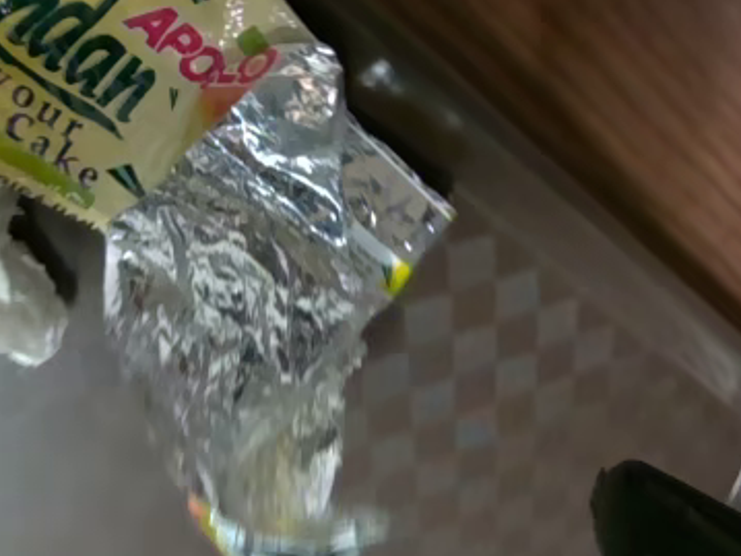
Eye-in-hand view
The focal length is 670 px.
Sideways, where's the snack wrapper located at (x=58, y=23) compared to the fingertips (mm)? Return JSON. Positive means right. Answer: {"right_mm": -32}
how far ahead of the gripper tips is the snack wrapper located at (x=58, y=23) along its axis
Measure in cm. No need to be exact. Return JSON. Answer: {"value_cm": 3}
